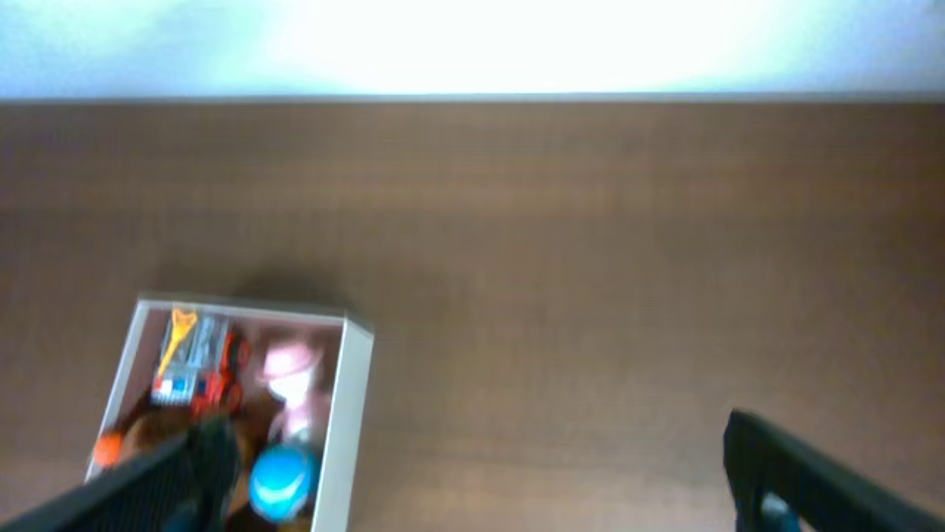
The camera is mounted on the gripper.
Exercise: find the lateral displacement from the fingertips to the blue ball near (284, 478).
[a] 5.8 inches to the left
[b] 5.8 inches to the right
a
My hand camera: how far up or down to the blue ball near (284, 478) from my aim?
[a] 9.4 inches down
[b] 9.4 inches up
a
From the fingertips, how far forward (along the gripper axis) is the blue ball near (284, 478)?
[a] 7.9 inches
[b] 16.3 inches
a
